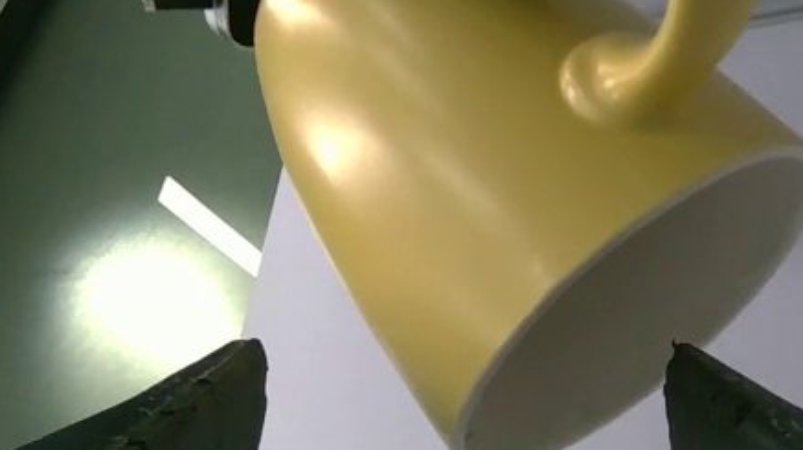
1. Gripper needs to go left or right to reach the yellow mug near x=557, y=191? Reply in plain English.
The yellow mug near x=557, y=191 lies to the gripper's right.
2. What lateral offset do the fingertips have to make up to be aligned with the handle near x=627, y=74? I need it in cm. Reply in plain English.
The side-to-side move that centers the gripper on the handle near x=627, y=74 is 2.2 centimeters right.
